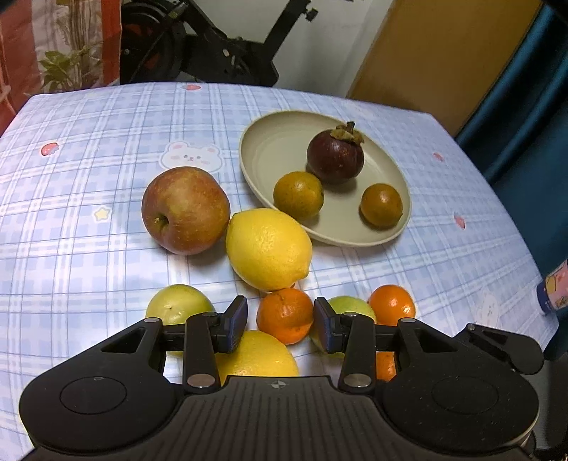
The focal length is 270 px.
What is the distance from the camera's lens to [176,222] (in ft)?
0.527

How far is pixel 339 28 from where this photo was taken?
2.854ft

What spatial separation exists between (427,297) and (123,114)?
1.358ft

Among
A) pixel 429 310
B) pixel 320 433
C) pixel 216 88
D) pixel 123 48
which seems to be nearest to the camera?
pixel 320 433

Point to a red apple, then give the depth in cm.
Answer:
[185,210], 16.0 cm

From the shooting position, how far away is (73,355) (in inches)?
5.25

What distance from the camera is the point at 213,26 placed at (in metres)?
0.708

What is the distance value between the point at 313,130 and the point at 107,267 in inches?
10.67

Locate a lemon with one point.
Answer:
[268,248]

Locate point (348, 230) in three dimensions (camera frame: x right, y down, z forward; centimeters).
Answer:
(6.7, -0.9, 25.0)

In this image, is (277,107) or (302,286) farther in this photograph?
(277,107)

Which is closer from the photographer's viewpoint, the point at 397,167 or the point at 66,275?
the point at 66,275

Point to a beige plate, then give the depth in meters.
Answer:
(263, 149), 0.272 meters

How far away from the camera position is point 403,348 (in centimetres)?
7.6

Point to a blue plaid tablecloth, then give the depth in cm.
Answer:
(89,220), 18.8 cm

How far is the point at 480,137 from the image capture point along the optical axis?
0.531m

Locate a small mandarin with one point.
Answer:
(284, 315)

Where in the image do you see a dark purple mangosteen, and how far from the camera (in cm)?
(336, 156), 23.5 cm

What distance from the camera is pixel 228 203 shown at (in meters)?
0.187

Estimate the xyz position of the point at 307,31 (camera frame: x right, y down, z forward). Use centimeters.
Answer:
(12.7, -90.7, 89.3)

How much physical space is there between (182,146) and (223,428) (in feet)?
0.888

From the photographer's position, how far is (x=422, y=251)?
27.0cm

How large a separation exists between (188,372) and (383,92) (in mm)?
688
